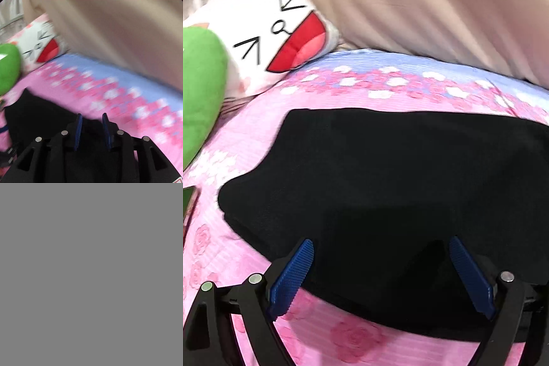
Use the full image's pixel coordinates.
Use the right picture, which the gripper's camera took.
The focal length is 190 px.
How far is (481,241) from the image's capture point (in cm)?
11.9

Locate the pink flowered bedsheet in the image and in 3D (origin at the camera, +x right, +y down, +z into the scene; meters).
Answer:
[356, 335], at (-0.008, 0.103, 0.101)

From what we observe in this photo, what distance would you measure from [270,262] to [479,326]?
16.6 centimetres

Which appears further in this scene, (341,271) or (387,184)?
(387,184)

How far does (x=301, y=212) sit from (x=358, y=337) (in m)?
0.103

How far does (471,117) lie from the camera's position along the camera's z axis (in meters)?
0.185

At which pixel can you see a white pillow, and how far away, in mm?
[280,35], 300 mm

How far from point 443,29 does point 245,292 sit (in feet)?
1.519

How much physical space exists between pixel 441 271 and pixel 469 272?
0.037m

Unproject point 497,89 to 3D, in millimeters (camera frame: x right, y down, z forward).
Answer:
(242, -177, 272)

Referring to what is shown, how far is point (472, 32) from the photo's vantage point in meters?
0.255

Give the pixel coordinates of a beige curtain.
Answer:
(476, 20)

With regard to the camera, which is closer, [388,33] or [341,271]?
[341,271]

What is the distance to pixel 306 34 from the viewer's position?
0.338 meters

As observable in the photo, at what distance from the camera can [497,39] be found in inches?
9.18

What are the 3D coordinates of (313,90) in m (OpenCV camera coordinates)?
(-0.098, -0.170, 0.320)

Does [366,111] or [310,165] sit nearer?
[310,165]

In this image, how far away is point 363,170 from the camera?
16.2 cm

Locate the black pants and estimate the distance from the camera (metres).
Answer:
[413, 181], 0.152 metres

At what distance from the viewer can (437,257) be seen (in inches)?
4.65

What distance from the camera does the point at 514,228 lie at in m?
0.118
